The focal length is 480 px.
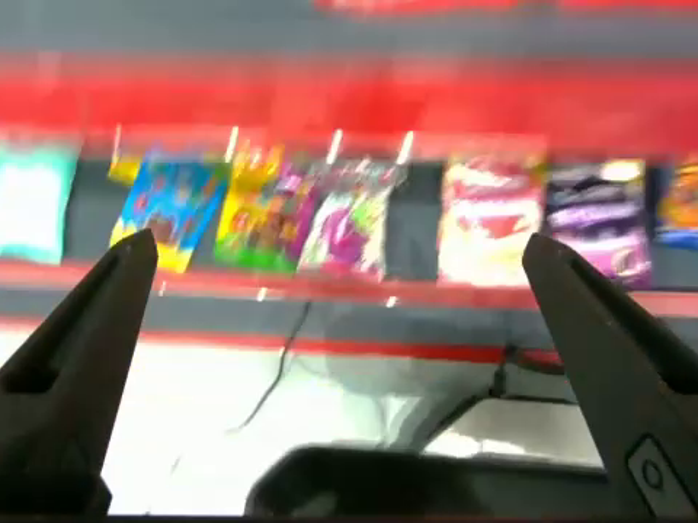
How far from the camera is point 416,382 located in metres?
1.03

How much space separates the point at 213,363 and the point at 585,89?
958mm

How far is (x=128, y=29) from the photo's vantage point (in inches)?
7.82

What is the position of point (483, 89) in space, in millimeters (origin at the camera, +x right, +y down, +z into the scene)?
(53, -68, 196)

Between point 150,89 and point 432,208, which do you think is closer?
point 150,89

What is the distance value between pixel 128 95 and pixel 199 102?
0.03 meters

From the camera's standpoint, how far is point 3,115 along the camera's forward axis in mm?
210

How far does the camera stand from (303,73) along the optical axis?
0.19 metres

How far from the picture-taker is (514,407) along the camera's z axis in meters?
0.85

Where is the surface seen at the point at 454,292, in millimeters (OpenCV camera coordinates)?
(128, 39, 597)

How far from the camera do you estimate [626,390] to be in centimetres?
9.3

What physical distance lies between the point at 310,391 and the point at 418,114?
2.949ft

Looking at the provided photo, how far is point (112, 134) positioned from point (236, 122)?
0.200 ft

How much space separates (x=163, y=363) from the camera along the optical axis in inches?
40.01

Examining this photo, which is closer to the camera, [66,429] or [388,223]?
[66,429]

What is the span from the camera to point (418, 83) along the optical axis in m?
0.20

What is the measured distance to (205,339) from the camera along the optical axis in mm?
980

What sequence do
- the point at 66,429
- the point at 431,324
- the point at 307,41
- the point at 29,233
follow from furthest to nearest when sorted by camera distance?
the point at 431,324 > the point at 29,233 > the point at 307,41 > the point at 66,429

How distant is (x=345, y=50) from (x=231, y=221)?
408mm

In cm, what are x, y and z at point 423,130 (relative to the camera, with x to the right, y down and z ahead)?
(3.2, -5.6, 20.8)

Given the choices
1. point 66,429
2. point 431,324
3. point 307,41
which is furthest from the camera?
point 431,324

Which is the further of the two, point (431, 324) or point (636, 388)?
point (431, 324)

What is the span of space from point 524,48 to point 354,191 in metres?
0.39
